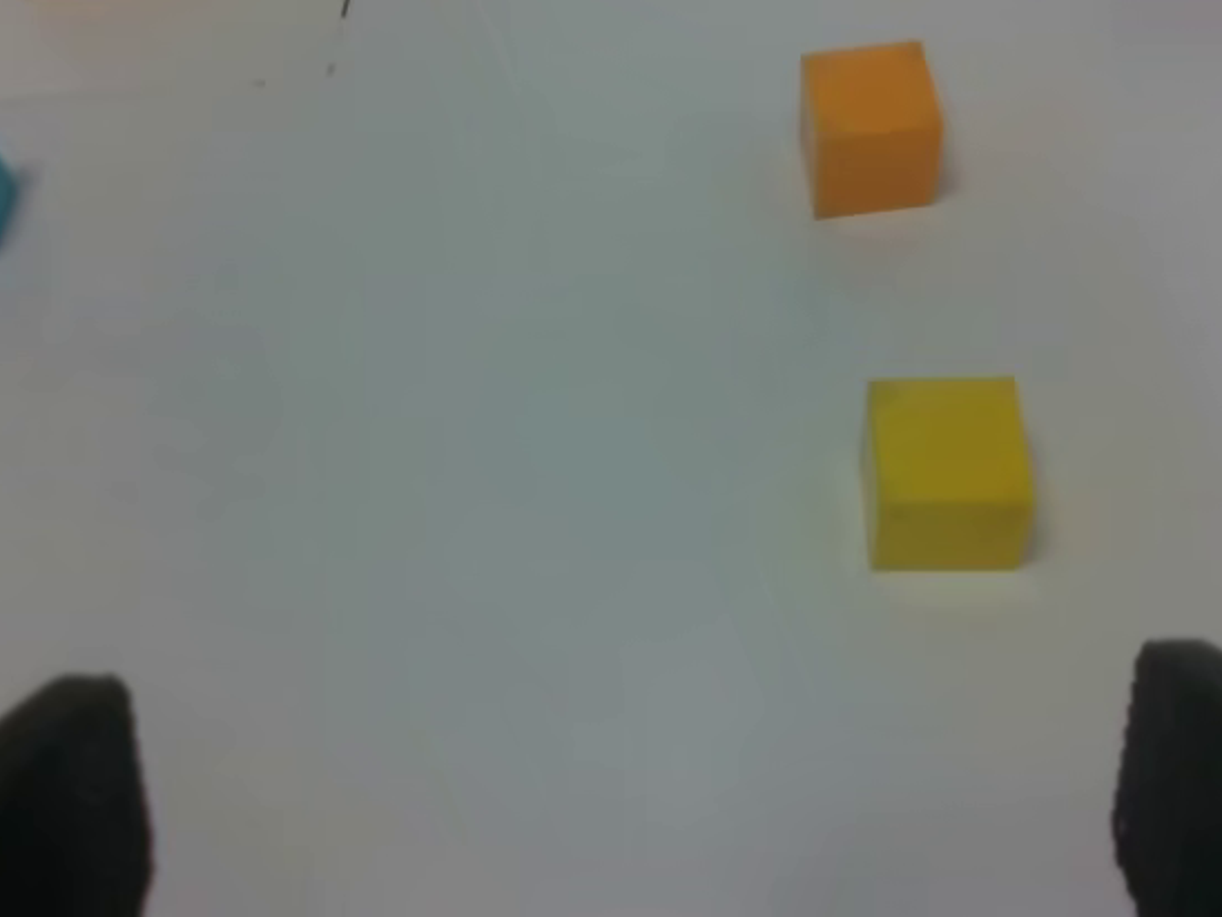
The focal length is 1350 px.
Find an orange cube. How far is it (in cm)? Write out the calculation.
Location: (873, 128)
Endpoints: (863, 48), (883, 210)
Size in pixels = √((883 - 863)² + (210 - 48)²) = 163 px
Physical size ≈ 5.2 cm
Distance from the camera = focal length · physical size / size in pixels = 1350 · 5.2 / 163 = 43.1 cm
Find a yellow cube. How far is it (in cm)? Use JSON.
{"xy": [948, 474], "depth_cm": 34.2}
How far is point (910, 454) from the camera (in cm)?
34.6
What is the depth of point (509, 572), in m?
0.374
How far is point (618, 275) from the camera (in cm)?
43.8
